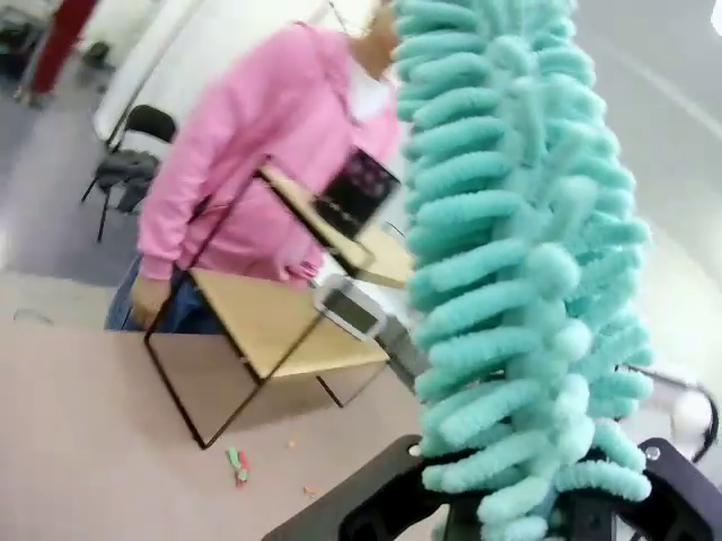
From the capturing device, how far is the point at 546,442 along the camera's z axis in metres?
0.082

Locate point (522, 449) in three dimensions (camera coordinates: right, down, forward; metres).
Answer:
(0.034, 0.035, 0.082)

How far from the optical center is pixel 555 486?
8.2 centimetres

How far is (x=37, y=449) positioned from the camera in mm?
346

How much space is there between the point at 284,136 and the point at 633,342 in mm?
677

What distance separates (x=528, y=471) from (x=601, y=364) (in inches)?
1.28

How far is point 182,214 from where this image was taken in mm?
645

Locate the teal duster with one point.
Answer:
(519,259)

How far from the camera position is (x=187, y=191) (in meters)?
0.634

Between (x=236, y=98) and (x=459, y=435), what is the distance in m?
0.678

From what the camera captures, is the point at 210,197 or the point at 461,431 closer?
the point at 461,431

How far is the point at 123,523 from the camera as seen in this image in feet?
1.218

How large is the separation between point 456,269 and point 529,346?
2.4cm

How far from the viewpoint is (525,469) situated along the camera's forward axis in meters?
0.084

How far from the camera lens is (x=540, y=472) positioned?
0.269 feet

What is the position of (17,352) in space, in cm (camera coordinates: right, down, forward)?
(-48.4, 8.3, 40.7)

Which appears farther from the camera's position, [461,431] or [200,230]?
[200,230]
